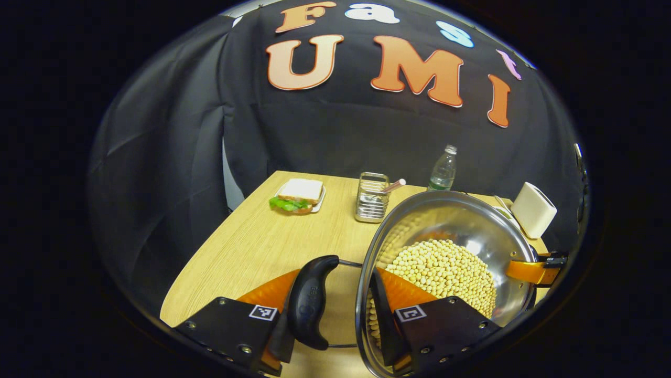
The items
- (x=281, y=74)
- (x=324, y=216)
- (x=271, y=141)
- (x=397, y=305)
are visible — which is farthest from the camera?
(x=271, y=141)

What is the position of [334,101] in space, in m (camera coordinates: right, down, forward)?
(-0.002, -0.332, 0.472)

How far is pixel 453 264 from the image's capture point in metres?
0.157

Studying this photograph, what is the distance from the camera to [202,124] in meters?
0.393

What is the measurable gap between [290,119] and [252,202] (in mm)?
386

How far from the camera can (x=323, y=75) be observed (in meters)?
0.412

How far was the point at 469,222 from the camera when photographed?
180 mm

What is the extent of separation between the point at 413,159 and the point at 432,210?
0.429m

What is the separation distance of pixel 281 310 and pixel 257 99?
0.654 m

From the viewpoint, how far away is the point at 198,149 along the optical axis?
0.412 metres

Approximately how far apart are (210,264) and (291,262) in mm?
121

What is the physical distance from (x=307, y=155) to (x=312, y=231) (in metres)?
0.416

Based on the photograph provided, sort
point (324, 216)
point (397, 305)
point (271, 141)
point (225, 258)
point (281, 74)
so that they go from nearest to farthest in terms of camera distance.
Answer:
1. point (397, 305)
2. point (225, 258)
3. point (324, 216)
4. point (281, 74)
5. point (271, 141)

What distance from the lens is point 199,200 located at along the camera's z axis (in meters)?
0.459

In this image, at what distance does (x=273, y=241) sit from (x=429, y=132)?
57.5 cm

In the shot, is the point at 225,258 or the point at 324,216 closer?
the point at 225,258

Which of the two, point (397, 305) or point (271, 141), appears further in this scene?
point (271, 141)

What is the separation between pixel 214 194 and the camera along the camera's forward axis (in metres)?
0.513

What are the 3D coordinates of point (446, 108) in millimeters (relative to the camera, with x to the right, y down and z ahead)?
(382, -320, 406)

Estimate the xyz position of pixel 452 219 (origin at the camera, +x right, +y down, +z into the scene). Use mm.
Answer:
(161, 45, 184)

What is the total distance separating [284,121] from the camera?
527mm

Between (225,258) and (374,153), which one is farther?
(374,153)

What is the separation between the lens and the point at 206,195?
1.583 feet
